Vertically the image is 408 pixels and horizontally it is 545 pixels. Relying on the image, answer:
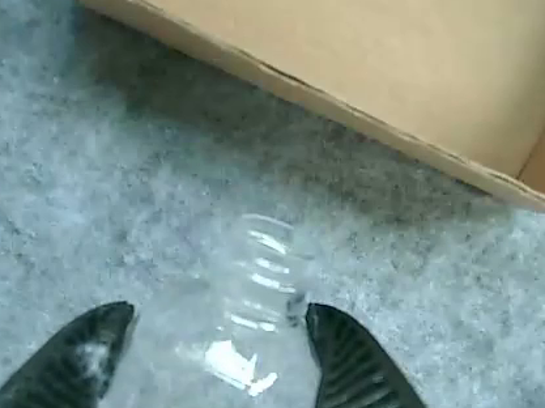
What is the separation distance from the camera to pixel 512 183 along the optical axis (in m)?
0.147

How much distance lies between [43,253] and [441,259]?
0.118 meters

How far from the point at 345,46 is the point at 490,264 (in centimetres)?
8.0

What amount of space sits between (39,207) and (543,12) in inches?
6.34

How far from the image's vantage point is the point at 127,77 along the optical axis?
6.59 inches

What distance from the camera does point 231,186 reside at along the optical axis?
0.567 feet

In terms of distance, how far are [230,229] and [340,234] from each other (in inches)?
1.30

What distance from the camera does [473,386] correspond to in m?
0.187

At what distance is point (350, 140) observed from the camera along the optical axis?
0.177 m

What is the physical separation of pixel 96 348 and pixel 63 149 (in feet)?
0.268

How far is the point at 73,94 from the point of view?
166 mm

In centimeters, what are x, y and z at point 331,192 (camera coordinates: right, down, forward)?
(1.7, -0.3, 17.7)

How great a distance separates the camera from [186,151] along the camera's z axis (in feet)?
0.560

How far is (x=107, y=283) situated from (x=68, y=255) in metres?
0.014

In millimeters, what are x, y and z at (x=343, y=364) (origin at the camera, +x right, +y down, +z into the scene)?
(12, 28, 104)

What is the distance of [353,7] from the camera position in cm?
17.6

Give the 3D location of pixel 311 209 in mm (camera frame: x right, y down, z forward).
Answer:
(12, 2, 176)

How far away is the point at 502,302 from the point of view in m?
0.186
